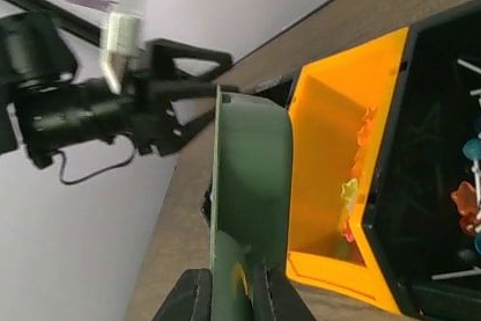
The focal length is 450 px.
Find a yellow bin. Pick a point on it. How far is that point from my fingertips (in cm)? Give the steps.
Where the fingertips would meet: pixel (231, 294), depth ≈ 9.5 cm
Yellow bin: pixel (340, 102), depth ≈ 40.7 cm
Ahead = object depth − fingertip depth = 40.7 − 9.5 = 31.2 cm
Right of the fingertips ≈ 10.3 cm
Down from the fingertips ≈ -6.0 cm
Straight-line distance = √(ahead² + right² + down²) = √(31.2² + 10.3² + (-6.0)²) = 33.4 cm
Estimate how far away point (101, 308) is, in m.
0.811
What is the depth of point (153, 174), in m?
0.913
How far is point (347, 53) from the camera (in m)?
0.358
